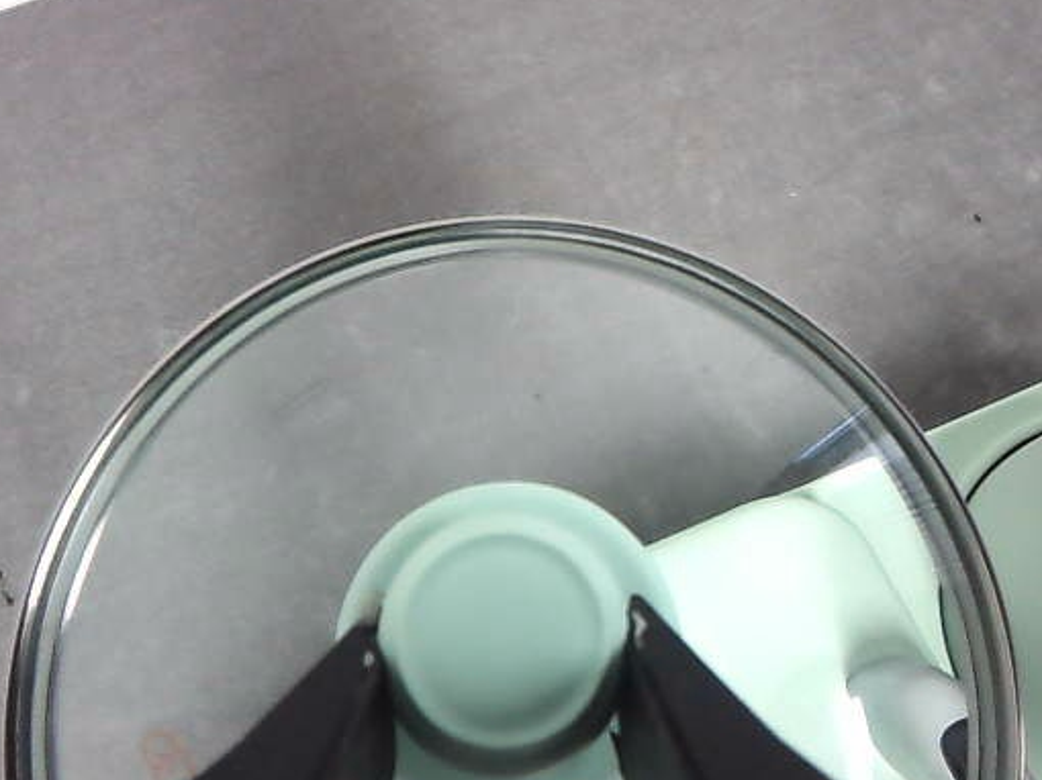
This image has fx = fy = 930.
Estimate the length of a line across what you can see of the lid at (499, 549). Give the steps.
Physical size ≈ 15.3 cm
Edge pixels: (42, 552), (978, 546)
Size in pixels = √((978 - 42)² + (552 - 546)²) = 936 px
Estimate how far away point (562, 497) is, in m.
0.123
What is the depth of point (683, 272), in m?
0.170
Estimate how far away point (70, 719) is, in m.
0.148
